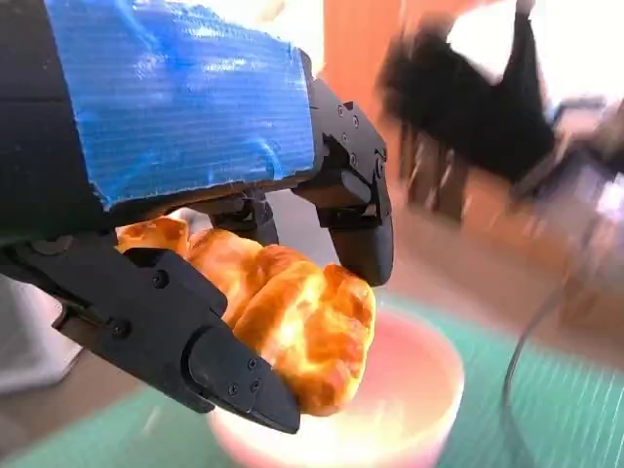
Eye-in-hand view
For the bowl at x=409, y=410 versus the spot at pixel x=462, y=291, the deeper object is the spot at pixel x=462, y=291.
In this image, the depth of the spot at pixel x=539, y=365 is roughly 1.4 ft.
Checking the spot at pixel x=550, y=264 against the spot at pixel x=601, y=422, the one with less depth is the spot at pixel x=601, y=422.
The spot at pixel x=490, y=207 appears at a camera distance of 8.7 ft.
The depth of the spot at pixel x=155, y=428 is 1.2 ft.
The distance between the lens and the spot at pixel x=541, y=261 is 7.6 ft.
